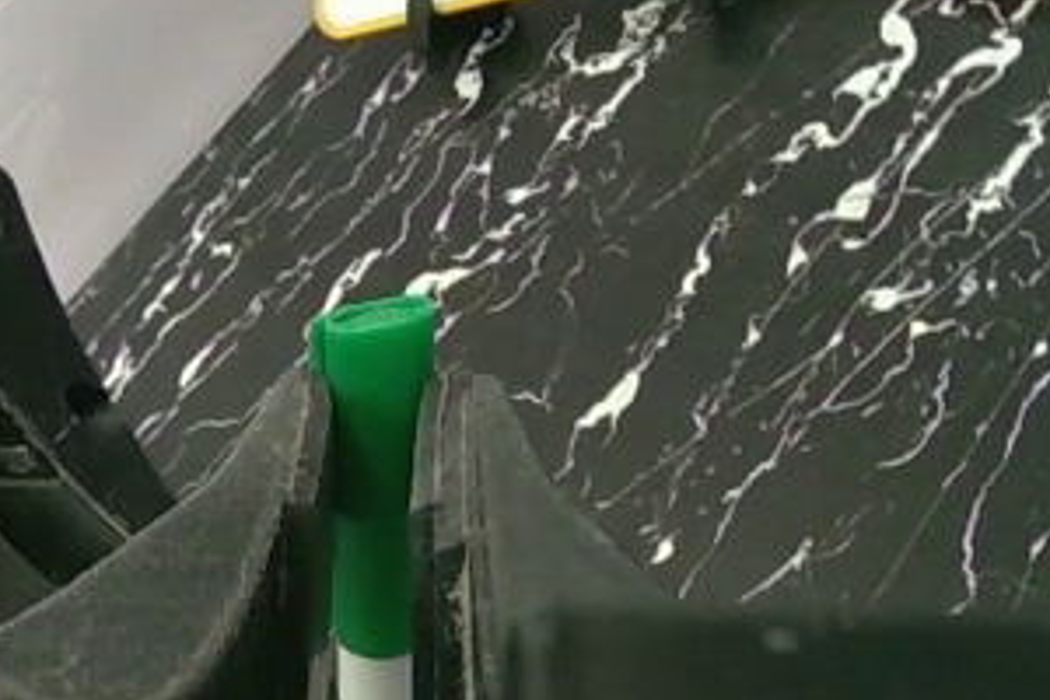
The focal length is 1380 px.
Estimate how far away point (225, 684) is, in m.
0.07
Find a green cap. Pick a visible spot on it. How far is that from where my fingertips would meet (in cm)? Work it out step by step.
Where the fingertips would meet: at (389, 402), depth ~ 14.9 cm
Green cap: at (365, 348), depth ~ 14.3 cm
Ahead = object depth - fingertip depth = 14.3 - 14.9 = -0.6 cm
Right of the fingertips ~ -0.2 cm
Down from the fingertips ~ -0.6 cm
Total distance = sqrt(ahead**2 + right**2 + down**2) = sqrt((-0.6)**2 + (-0.2)**2 + (-0.6)**2) = 0.9 cm
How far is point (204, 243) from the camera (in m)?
0.72
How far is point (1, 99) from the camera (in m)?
0.75
